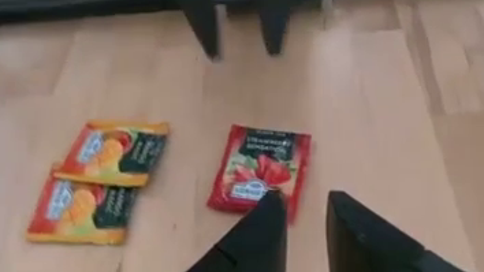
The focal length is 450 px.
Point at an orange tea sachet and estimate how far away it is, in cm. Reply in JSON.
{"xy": [114, 153], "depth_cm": 35.5}
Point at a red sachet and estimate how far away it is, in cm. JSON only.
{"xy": [265, 155], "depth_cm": 34.6}
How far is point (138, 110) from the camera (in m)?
0.39
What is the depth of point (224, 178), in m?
0.34
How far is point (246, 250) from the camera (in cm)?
7.5
